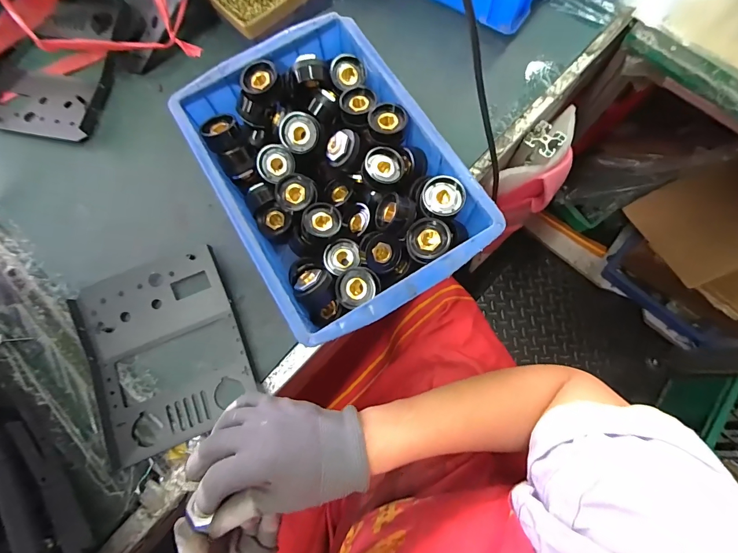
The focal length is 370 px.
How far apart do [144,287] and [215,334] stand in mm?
90

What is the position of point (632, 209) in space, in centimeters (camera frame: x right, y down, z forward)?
(62.9, -16.0, 87.9)

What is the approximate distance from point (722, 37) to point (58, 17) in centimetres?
83.1

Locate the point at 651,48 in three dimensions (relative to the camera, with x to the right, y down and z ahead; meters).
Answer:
(0.355, -0.286, 0.463)

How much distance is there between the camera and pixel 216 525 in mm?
263

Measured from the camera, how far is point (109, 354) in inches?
14.95

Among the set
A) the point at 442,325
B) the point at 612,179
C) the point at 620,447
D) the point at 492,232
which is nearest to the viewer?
the point at 620,447

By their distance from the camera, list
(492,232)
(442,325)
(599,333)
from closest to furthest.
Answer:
(492,232) → (442,325) → (599,333)

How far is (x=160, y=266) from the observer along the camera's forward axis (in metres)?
0.396

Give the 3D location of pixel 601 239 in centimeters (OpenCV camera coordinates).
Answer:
(65.4, -10.5, 103.5)

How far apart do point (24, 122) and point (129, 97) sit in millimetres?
121

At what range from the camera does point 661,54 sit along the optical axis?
45.8 cm

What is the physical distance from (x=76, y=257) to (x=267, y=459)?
0.340 metres

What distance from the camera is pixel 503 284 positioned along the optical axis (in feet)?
3.741

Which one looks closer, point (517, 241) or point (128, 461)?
point (128, 461)

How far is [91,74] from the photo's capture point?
474 mm

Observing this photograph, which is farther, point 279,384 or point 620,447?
point 279,384

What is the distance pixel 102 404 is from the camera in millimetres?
372

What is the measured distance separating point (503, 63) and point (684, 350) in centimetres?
100.0

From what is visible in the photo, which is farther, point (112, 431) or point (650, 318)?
point (650, 318)

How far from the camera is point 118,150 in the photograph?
44.4 cm

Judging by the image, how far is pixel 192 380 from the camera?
374 millimetres

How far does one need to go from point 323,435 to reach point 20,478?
0.882ft
